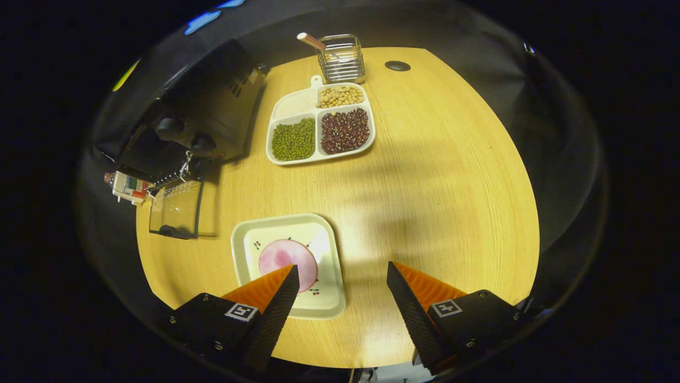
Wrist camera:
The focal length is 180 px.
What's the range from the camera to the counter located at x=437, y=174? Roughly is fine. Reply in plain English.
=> Estimated at 198 millimeters.
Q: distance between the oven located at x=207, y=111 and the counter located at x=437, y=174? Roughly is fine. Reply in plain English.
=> It's about 311 millimeters.
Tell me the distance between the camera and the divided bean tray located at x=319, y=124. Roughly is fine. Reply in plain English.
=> Its depth is about 231 millimeters.
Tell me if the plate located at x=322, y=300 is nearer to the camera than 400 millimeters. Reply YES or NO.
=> YES
